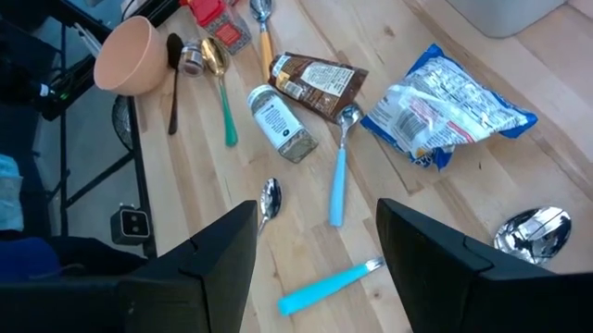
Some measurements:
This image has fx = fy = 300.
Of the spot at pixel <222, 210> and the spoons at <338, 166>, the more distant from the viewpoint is the spot at pixel <222, 210>.
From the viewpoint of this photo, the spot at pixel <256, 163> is 42.3 cm away.
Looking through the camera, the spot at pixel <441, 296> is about 6.9 cm away.
